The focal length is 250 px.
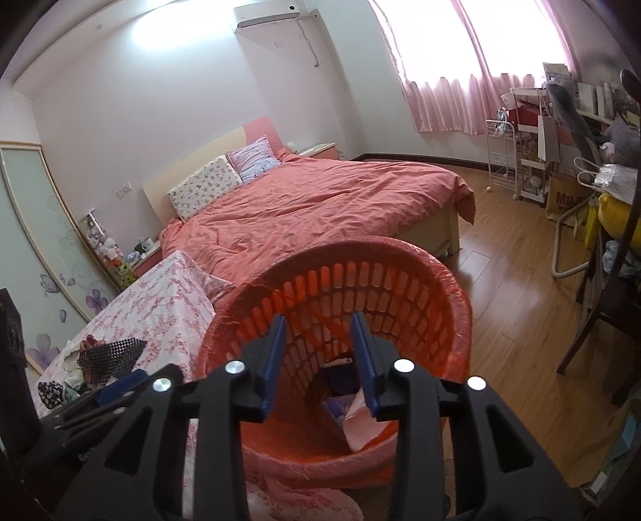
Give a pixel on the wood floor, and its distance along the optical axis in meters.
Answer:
[521, 320], 0.749 meters

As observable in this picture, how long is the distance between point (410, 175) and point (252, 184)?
1454mm

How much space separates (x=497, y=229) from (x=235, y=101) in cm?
264.0

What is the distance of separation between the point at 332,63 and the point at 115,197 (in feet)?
9.820

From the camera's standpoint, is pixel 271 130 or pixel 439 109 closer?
pixel 439 109

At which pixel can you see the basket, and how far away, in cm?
[400, 280], 28.9 cm

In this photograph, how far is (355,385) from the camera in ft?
1.228

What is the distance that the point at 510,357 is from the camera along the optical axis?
0.666 meters

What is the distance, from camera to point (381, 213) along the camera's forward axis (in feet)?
2.754

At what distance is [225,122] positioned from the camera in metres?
2.141

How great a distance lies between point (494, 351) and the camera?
724 mm

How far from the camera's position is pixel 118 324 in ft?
1.200

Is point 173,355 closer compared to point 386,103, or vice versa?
point 173,355

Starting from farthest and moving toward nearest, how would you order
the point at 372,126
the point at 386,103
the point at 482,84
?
the point at 372,126 > the point at 386,103 > the point at 482,84

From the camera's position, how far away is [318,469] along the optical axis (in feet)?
0.385

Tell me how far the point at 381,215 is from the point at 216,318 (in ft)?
2.270

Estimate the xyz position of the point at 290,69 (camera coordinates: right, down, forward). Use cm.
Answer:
(-33.5, -225.6, 223.4)

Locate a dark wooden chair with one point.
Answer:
[615,305]

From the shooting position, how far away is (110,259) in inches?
70.51

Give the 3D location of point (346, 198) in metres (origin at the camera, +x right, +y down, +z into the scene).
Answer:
(0.117, -0.271, 1.018)
